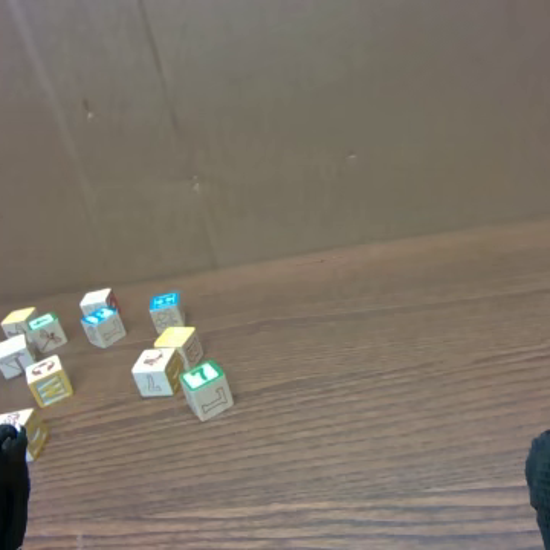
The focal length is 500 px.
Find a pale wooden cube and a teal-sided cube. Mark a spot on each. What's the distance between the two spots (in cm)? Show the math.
Pale wooden cube: at (159, 367), depth ≈ 41.5 cm
Teal-sided cube: at (202, 381), depth ≈ 38.3 cm
Gap in the image plane ≈ 4.2 cm
Depth gap = 41.5 − 38.3 = 3.2 cm
Straight-line distance = √(gap in the image plane² + depth gap²) = √(4.2² + 3.2²) = 5.3 cm
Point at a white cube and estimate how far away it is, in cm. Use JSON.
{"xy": [12, 350], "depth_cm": 49.7}
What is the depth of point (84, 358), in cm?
51.3
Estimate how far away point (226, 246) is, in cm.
64.4
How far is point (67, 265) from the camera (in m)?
0.674
